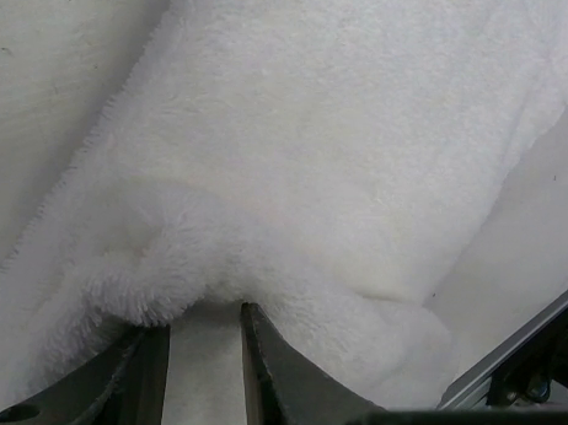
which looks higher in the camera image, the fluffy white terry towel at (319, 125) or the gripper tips The fluffy white terry towel at (319, 125).
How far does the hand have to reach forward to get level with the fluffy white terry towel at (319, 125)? Approx. 1.9 inches.
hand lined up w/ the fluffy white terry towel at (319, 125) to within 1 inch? No.
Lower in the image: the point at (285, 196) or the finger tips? The finger tips.
